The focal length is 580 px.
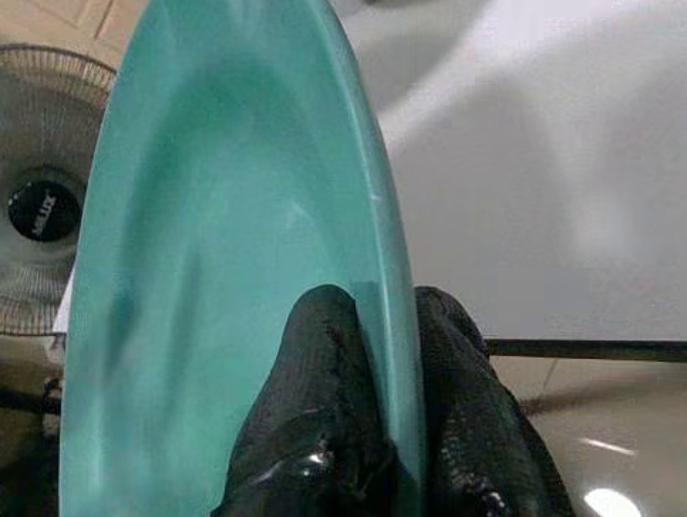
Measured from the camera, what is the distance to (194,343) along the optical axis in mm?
174

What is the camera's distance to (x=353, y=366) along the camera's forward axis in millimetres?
71

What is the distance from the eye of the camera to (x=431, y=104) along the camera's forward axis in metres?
0.264

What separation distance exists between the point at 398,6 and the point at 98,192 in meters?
0.188

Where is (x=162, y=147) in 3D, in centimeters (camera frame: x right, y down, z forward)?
(-5.8, -3.5, 18.2)

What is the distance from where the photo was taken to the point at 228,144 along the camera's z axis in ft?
0.514

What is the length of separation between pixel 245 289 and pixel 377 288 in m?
0.085

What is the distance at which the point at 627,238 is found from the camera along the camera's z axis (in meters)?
0.165

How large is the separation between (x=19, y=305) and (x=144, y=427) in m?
0.730

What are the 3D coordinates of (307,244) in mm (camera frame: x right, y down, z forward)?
(-8, -3, 124)

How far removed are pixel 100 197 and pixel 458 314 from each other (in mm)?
165

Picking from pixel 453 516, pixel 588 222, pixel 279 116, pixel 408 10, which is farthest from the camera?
pixel 408 10

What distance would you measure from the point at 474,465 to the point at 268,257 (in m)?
0.087

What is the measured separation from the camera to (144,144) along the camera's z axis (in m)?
0.187

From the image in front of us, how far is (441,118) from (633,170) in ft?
0.333

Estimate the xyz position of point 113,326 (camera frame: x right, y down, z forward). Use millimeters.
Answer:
(-86, 26, 212)

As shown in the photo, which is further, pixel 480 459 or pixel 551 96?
pixel 551 96

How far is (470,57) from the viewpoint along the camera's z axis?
25.3 cm

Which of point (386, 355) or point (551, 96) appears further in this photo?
point (551, 96)

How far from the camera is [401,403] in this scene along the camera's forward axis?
0.215 ft

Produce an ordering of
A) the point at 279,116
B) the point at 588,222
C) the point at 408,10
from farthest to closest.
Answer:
the point at 408,10
the point at 588,222
the point at 279,116

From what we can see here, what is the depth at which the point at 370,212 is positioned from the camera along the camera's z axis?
72mm
